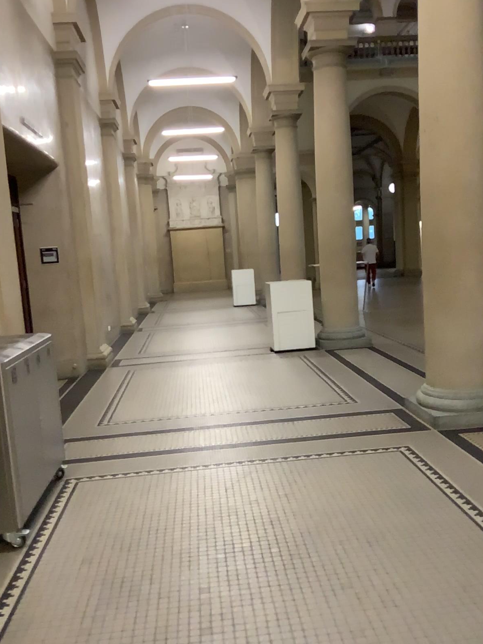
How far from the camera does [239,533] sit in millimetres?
3362

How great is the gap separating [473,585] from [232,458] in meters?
2.14

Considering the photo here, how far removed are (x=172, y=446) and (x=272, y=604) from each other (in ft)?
7.29

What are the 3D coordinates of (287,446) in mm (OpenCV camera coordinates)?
(339, 909, 4714)

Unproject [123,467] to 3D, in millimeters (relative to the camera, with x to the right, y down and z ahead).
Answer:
(-826, 1018, 4516)

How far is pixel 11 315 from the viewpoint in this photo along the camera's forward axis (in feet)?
16.5

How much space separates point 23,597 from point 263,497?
1470 millimetres

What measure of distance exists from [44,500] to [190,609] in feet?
5.16

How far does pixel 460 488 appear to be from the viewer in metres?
3.71

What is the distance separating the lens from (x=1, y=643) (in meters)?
2.54

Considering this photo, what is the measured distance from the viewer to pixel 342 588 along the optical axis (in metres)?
2.75

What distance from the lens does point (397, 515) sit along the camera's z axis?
3423mm

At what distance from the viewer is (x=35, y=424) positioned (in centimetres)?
385

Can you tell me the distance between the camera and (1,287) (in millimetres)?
4838

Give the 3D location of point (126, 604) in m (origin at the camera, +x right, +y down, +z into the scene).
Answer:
(-0.49, 1.21, 2.76)

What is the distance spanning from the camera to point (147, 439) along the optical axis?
4.88 m
